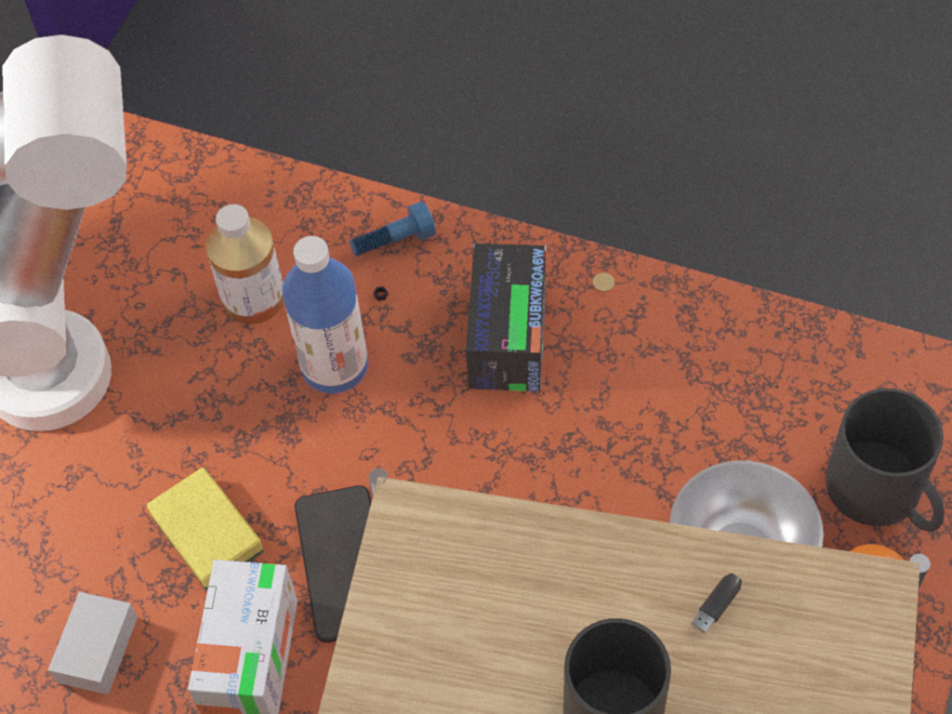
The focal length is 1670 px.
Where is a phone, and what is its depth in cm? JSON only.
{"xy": [331, 550], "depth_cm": 151.5}
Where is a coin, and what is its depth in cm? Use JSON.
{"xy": [603, 282], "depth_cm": 166.4}
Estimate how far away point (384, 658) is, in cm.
118.1
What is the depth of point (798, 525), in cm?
149.7
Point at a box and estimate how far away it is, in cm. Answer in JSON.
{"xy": [244, 639], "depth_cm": 140.0}
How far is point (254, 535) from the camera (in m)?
1.507
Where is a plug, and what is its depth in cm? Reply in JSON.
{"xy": [717, 602], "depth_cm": 118.3}
